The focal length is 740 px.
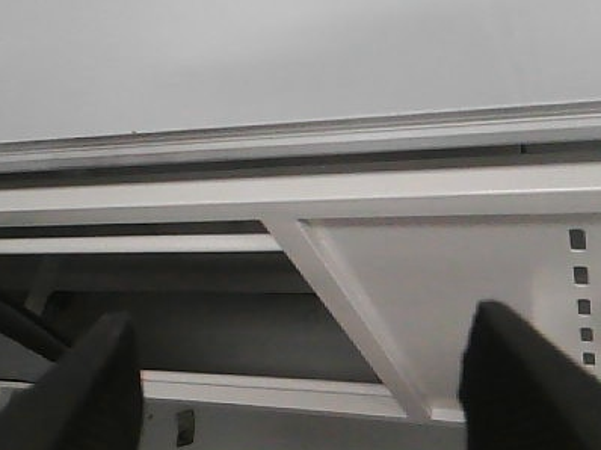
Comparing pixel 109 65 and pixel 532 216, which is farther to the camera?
pixel 532 216

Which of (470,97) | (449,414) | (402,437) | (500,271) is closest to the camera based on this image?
(470,97)

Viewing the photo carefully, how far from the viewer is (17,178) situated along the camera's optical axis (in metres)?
0.409

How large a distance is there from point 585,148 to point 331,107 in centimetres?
11.0

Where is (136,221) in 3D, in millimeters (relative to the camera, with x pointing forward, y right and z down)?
(404, -89, -2)

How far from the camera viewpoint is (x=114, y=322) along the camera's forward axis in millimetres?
107

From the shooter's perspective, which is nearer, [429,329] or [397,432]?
[429,329]

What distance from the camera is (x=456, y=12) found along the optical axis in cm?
24.3

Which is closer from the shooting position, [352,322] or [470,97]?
[470,97]

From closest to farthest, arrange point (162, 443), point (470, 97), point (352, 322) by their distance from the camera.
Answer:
point (470, 97) → point (352, 322) → point (162, 443)

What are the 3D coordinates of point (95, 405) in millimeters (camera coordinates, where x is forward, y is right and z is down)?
(92, -25, 22)

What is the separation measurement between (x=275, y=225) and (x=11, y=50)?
0.510 ft

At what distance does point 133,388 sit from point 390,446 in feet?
3.398

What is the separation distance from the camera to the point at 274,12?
0.837 feet

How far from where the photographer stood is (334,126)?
0.983 feet

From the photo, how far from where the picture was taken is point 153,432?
4.063 ft

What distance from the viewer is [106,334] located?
10.4 centimetres

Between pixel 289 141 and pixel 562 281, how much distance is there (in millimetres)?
198

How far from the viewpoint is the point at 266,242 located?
16.58 inches

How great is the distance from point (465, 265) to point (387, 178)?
101 millimetres

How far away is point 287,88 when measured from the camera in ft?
0.948

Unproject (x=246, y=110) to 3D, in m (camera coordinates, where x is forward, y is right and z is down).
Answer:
(0.306, -0.022, -0.048)

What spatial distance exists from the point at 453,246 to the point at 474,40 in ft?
0.545
